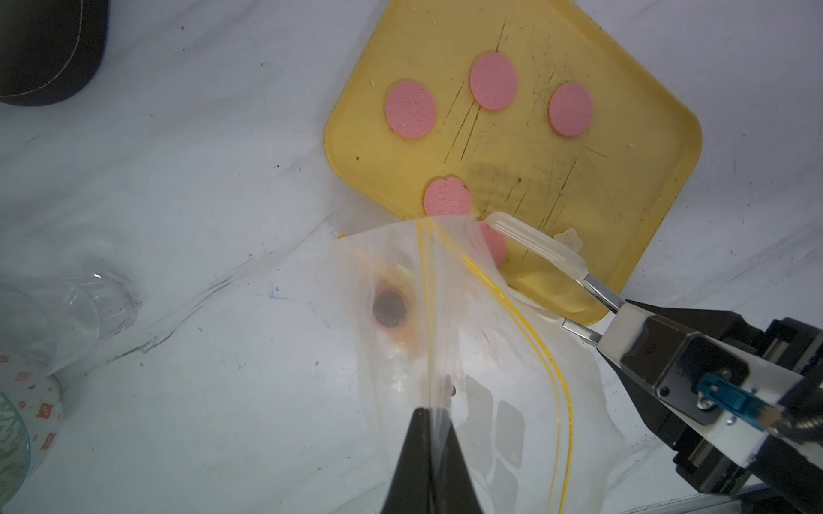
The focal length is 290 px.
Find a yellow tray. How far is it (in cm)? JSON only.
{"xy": [618, 170], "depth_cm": 27.6}
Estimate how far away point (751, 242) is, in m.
0.32
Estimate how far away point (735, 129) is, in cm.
29.1
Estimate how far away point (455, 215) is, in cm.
25.4
